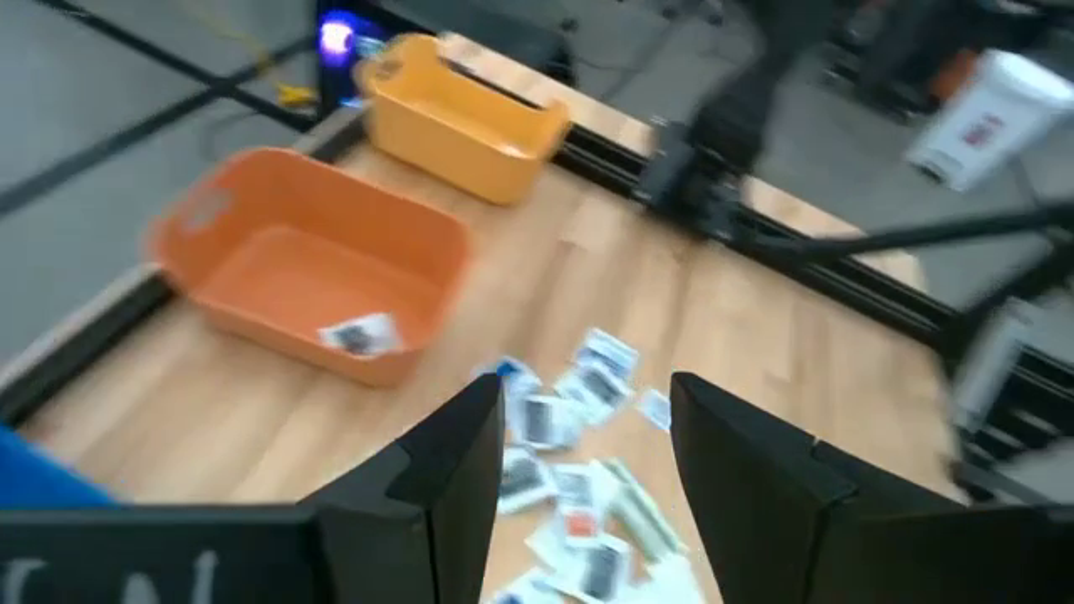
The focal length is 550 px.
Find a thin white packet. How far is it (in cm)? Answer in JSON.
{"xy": [527, 485], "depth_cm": 40.9}
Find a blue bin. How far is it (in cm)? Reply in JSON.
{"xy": [39, 484], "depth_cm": 29.8}
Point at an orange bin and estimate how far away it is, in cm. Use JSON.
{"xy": [296, 250], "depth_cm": 47.4}
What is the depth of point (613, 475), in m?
0.435
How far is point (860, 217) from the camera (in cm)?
254.5
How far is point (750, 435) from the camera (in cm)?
7.6
